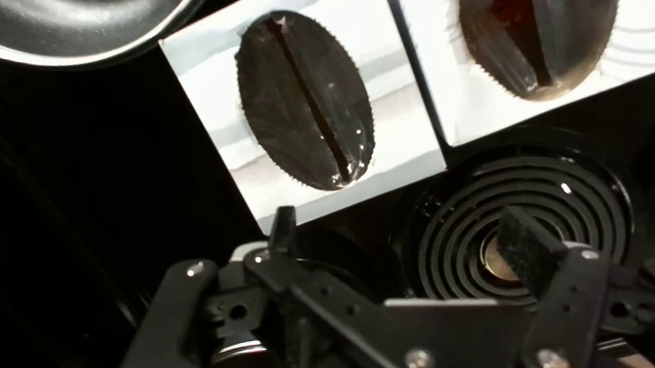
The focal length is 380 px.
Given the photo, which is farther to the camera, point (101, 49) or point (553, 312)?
point (101, 49)

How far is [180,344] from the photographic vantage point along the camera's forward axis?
81mm

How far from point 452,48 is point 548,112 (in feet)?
0.613

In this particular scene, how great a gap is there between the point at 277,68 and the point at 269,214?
8.0 cm

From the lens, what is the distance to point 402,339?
0.074 meters

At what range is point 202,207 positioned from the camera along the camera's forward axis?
1.228 feet

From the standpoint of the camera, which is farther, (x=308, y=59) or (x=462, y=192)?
(x=462, y=192)

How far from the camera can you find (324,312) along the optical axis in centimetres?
8.4

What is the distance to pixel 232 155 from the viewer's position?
20.5 centimetres

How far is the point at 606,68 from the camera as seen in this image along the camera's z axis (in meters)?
0.180

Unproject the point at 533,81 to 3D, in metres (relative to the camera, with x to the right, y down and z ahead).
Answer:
(0.100, -0.051, 0.184)

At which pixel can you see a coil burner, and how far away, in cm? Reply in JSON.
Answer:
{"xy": [470, 220], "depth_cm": 34.8}

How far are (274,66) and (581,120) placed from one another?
0.893 feet

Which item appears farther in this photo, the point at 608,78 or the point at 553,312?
the point at 608,78

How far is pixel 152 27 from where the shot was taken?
244 millimetres

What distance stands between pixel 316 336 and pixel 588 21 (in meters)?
0.184

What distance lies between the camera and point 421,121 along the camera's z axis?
19.4 cm

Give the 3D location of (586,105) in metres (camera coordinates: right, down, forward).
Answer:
(0.213, -0.066, 0.312)
